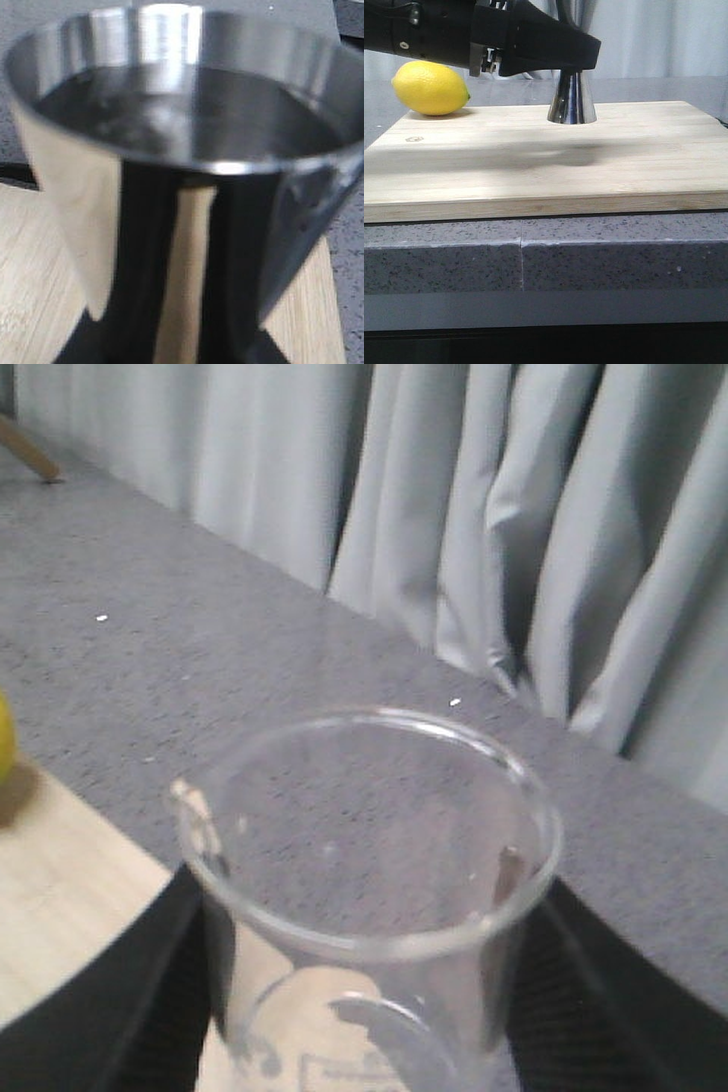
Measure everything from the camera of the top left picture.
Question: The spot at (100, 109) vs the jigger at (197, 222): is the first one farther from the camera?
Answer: yes

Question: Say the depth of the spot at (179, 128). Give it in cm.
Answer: ~9.9 centimetres

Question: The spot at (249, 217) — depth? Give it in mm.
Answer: ~66 millimetres

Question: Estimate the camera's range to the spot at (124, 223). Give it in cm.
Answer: ~6.8 centimetres

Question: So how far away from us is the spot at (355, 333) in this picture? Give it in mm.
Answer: ~287 millimetres

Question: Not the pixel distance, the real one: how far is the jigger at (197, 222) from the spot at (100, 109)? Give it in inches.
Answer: ~1.5 inches

